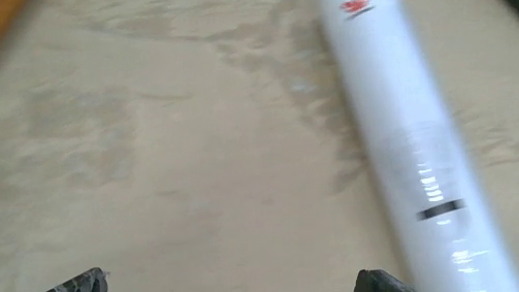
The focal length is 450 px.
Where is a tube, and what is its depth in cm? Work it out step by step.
Location: (458, 258)
Edge pixels: (380, 188), (465, 151)
Apparent span = √((465 - 380)² + (188 - 151)²) = 93 px
Physical span ≈ 6.1 cm
Distance from the camera = focal length × physical span / apparent span = 450 × 6.1 / 93 = 29.5 cm
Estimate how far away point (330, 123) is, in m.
0.361
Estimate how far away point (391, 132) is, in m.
0.308
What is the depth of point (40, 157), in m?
0.300
